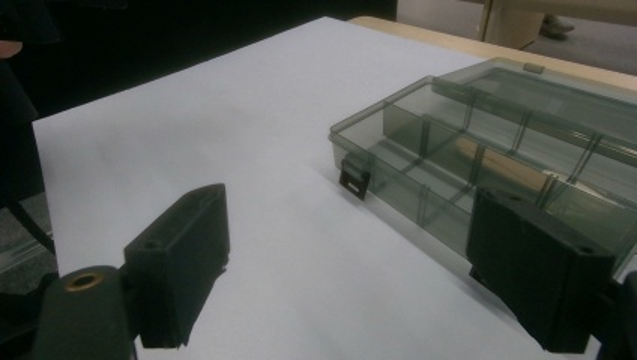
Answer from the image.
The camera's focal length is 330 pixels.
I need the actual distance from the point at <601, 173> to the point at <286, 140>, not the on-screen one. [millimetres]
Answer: roughly 260 millimetres
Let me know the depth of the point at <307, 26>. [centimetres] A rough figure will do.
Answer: roughly 60 centimetres
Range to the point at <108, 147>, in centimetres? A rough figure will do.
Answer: roughly 36 centimetres
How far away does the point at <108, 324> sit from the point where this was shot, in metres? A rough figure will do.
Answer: roughly 0.04 metres
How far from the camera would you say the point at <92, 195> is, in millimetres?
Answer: roughly 304 millimetres
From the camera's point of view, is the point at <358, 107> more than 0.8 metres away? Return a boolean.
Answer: false
